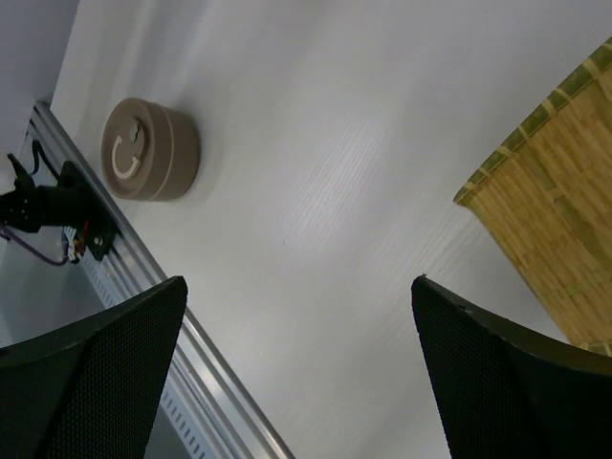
Q: How far off is the spot at pixel column 591, row 23 from whoever took this picture (cm)? Return JSON.
A: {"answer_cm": 22.5}
Q: Taking 53 centimetres as the threshold, is the beige tin near column 149, row 149 beyond it from the camera? Return JSON.
A: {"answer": false}
Q: Please tell me whether the spot at pixel column 571, row 395 or the mat near column 545, row 230 is farther from the camera. Return JSON.
A: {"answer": "mat near column 545, row 230"}
Q: From the camera, how far is the spot at pixel column 44, row 87 (cm)? Return JSON.
A: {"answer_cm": 73.3}
Q: Checking: how far is the beige tin near column 149, row 149 from the mat near column 545, row 230 (cm)? Return JSON.
A: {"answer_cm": 37.2}
Q: how far between the spot at pixel column 571, row 395 and the spot at pixel column 262, row 18
I need it in cm. Return JSON.
A: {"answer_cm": 41.4}
